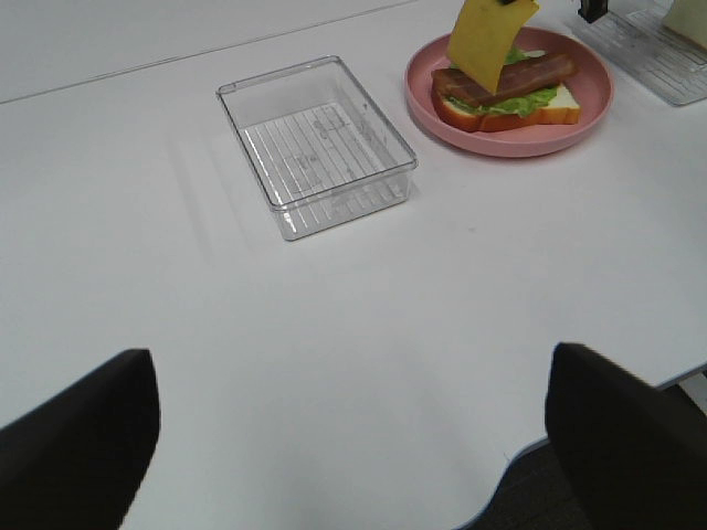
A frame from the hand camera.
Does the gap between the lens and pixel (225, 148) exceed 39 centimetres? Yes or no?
Yes.

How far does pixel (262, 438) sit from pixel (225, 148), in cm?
30.9 centimetres.

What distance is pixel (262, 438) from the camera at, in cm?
36.1 centimetres.

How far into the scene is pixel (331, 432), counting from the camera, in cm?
36.2 centimetres.

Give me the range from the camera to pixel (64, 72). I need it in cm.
66.7 centimetres.

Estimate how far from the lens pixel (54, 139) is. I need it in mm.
582 millimetres.

